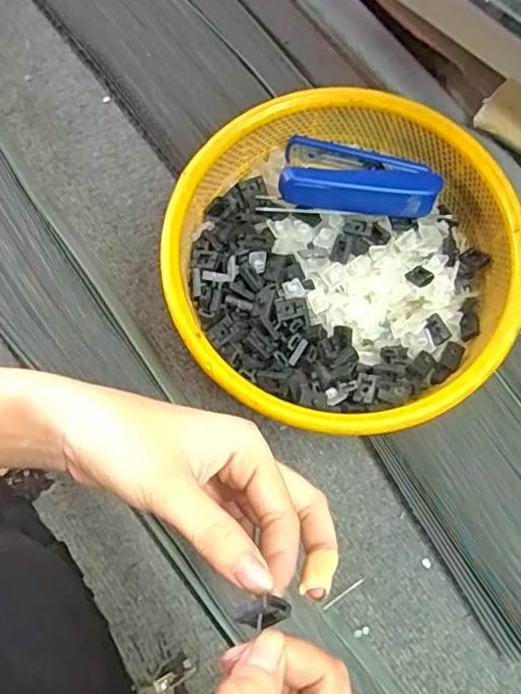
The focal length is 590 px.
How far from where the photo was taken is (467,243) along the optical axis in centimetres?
43.4

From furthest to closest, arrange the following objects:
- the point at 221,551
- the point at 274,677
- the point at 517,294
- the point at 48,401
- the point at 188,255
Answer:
the point at 188,255 > the point at 517,294 > the point at 48,401 > the point at 221,551 > the point at 274,677

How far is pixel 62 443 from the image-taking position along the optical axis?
264mm

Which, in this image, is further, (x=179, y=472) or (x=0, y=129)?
(x=0, y=129)

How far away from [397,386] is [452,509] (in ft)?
0.341

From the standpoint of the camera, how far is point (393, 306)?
16.29 inches

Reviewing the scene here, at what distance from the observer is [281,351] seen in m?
0.386

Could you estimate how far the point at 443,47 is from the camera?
1.491 feet

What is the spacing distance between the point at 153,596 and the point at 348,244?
281 mm

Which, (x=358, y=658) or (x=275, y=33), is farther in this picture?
(x=275, y=33)

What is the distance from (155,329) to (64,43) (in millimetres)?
295

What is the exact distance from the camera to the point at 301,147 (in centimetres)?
42.7

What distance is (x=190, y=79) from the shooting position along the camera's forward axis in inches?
20.17

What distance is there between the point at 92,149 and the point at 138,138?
0.041 metres

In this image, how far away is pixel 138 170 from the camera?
506mm

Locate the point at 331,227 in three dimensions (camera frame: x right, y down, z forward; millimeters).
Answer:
(51, -85, 421)

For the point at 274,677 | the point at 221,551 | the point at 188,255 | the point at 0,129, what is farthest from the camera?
the point at 0,129

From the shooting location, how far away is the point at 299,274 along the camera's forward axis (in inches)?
16.19

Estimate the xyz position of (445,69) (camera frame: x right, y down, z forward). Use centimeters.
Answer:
(14.5, -21.8, 46.4)

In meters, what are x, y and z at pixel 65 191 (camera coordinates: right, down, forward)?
(-0.164, -0.132, 0.498)

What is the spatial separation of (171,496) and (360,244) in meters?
0.249

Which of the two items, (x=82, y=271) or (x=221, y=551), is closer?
(x=221, y=551)

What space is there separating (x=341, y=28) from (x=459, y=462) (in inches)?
13.23
